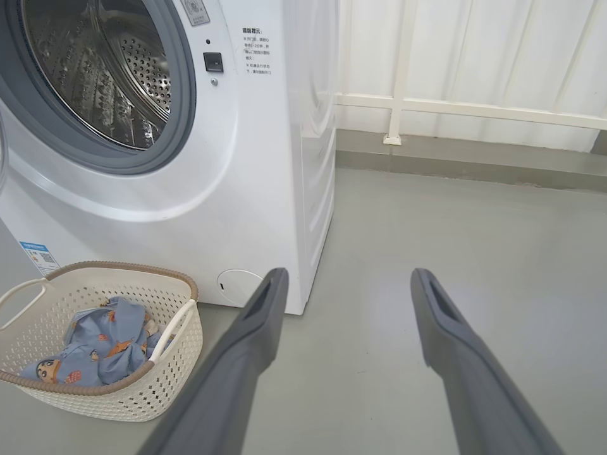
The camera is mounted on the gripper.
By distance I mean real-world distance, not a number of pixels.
1. Measure how far point (326, 243) and point (553, 79) are from each other.
About 94.7 cm.
2. From the camera, how far is point (312, 201)?
About 56.1 cm.
3. Quick check: how far is point (312, 201) from point (599, 47)?
About 110.9 cm.
4. Does point (553, 79) appear closer to the camera than point (326, 243) in this picture? (yes/no)
No.
5. What's farther from the viewpoint: point (70, 276) or point (599, 47)?
Point (599, 47).
